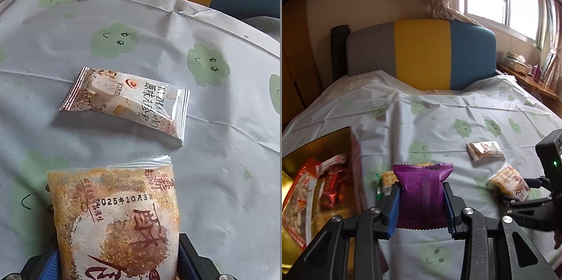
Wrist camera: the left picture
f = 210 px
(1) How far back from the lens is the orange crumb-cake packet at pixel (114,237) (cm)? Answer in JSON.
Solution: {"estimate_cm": 9.3}
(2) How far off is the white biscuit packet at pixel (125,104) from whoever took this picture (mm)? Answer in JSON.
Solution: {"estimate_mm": 143}
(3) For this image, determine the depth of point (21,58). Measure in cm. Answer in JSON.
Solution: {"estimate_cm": 17.4}
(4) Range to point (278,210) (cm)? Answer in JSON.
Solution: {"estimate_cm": 13.6}
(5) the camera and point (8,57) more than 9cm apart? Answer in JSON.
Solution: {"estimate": true}
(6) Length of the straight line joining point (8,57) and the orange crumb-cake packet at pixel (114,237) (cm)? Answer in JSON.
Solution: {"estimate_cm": 19.6}
